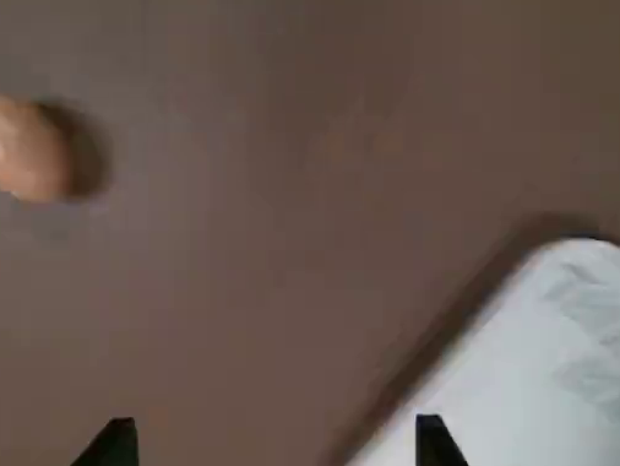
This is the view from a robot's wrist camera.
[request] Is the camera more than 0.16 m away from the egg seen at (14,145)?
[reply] yes
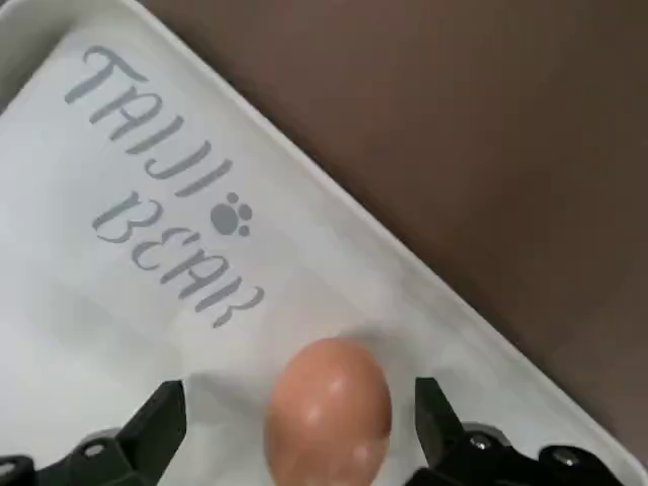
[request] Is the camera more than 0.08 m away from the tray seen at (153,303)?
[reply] yes
